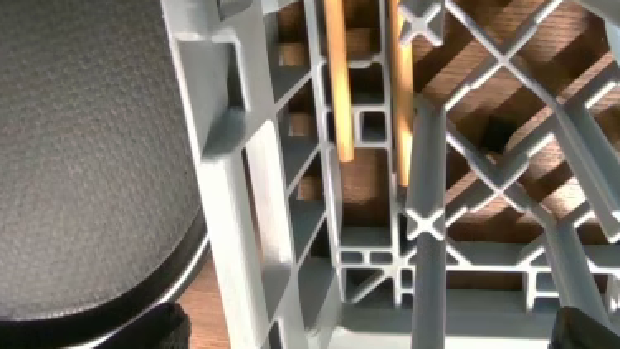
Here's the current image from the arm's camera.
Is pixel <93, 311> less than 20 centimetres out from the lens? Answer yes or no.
no
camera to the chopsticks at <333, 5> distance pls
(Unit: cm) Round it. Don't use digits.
nineteen centimetres
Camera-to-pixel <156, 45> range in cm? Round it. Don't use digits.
twenty-four centimetres
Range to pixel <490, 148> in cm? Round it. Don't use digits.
twenty-three centimetres
